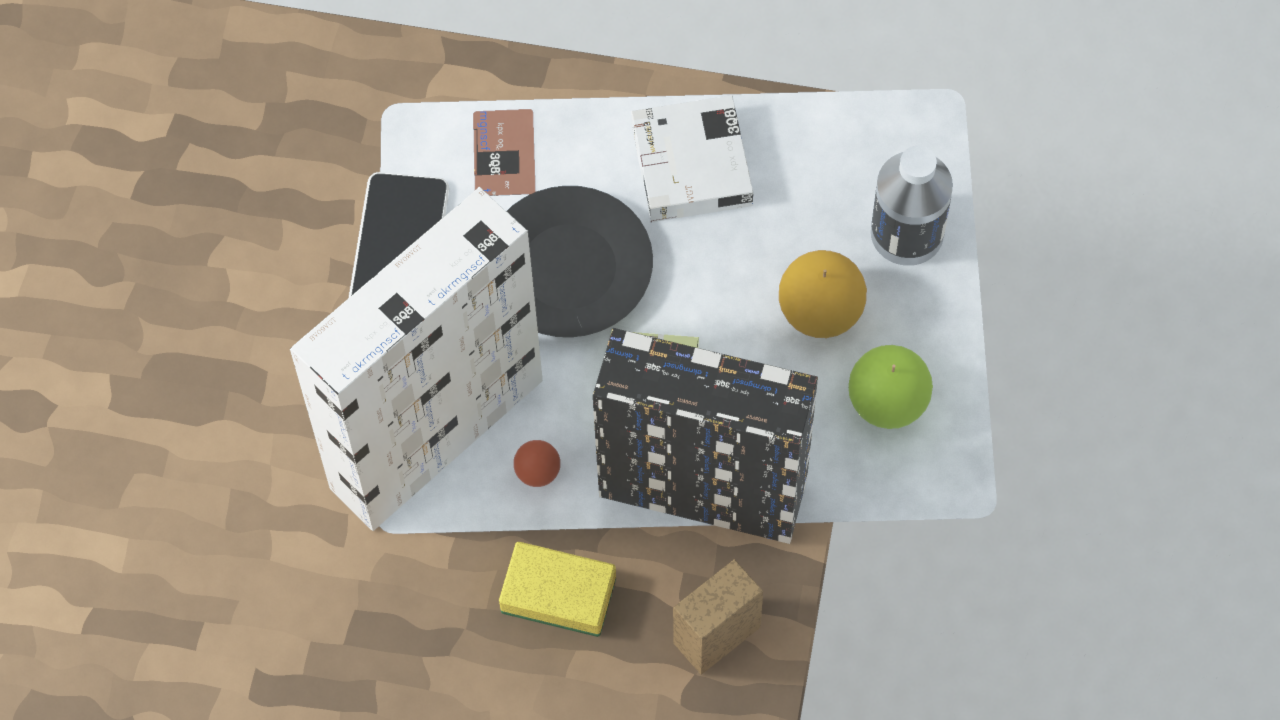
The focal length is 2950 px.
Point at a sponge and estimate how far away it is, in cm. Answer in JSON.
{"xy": [558, 589], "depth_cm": 242.6}
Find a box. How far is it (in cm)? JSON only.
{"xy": [703, 434], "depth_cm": 230.7}
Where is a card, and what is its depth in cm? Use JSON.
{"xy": [504, 152], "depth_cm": 262.7}
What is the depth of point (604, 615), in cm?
243.5
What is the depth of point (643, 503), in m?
2.48
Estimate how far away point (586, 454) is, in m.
2.51
